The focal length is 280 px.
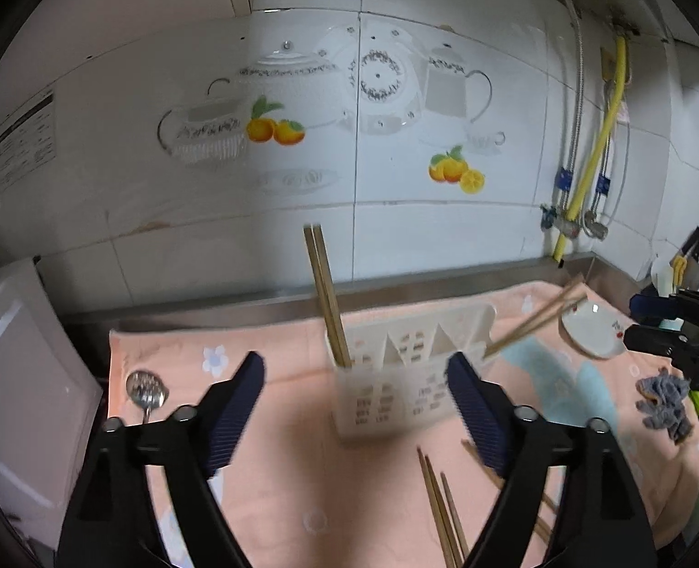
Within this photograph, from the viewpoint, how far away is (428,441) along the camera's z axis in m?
0.30

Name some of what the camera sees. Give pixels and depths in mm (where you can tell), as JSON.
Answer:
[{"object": "grey rag", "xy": [664, 407]}, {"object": "metal spoon", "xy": [147, 391], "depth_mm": 300}, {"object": "cream slotted utensil holder", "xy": [401, 381], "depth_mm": 241}, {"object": "small white flowered dish", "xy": [591, 331], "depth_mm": 430}, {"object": "white appliance", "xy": [28, 397]}, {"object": "pink towel", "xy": [284, 480], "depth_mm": 252}]

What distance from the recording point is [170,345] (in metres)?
0.33

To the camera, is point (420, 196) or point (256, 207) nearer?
point (256, 207)

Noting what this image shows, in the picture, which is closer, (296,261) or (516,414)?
(516,414)

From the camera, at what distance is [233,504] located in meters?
0.22

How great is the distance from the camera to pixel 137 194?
255 mm

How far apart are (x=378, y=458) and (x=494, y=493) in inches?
5.79

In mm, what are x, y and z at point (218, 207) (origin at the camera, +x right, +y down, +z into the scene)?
(-154, -89, 298)

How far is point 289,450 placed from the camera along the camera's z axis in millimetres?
286

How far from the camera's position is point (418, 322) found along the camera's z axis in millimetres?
295

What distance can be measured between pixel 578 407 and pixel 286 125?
0.57 m

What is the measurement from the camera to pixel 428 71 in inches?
10.46

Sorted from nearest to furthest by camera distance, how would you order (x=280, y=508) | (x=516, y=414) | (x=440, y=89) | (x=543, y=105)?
(x=516, y=414) < (x=280, y=508) < (x=440, y=89) < (x=543, y=105)

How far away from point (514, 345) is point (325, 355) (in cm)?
33.2

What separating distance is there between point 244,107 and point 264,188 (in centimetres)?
9.9

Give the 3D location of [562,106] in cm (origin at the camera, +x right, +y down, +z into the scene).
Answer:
(38.0, -31.8, 31.9)

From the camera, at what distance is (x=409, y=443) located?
0.975 feet
